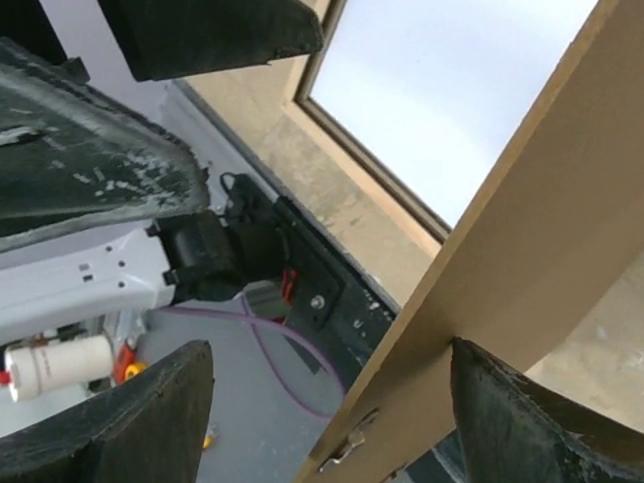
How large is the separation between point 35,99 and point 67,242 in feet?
1.393

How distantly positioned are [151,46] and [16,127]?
9.6 centimetres

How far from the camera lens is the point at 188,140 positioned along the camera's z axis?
75.1 cm

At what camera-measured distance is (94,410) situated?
0.311 ft

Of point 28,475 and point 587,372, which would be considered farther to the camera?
point 587,372

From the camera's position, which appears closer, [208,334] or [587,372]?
[587,372]

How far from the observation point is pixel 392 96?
48.4cm

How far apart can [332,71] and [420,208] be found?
15.7 centimetres

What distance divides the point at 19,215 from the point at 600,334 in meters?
0.363

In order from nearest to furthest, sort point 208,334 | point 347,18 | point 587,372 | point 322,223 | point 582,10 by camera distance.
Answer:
point 582,10 < point 587,372 < point 347,18 < point 322,223 < point 208,334

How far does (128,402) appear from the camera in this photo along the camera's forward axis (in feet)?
0.321

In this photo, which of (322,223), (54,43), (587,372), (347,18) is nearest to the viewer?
(54,43)

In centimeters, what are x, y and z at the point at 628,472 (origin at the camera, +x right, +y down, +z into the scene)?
(3.2, 2.4, 6.0)

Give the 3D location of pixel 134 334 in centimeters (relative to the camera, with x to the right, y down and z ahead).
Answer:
(-30.5, 15.1, 94.4)

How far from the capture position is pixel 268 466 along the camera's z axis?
0.714 metres

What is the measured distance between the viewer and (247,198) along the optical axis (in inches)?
25.44

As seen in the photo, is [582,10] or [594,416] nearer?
[594,416]

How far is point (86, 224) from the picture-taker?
130 mm

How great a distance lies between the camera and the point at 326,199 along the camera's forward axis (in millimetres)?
567

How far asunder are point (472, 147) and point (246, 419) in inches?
18.79

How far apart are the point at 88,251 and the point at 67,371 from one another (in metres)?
0.574

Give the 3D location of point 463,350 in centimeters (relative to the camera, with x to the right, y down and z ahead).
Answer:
(3.3, 2.5, 13.2)

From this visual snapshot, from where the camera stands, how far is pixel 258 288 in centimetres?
66.4
